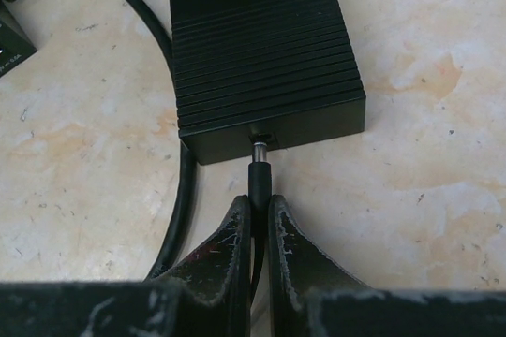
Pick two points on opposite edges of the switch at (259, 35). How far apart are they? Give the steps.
Physical size ≈ 6.6 cm
Edges: (173, 44), (345, 27)
Apparent size = √((345 - 173)² + (44 - 27)²) = 173 px
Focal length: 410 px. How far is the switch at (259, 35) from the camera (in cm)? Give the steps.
Distance = focal length · physical size / apparent size = 410 · 6.6 / 173 = 15.6 cm
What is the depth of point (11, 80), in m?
0.195
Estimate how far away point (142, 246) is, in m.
0.155
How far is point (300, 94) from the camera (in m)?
0.140
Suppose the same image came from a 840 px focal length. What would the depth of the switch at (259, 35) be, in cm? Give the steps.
Distance = focal length · physical size / apparent size = 840 · 6.6 / 173 = 32.0 cm
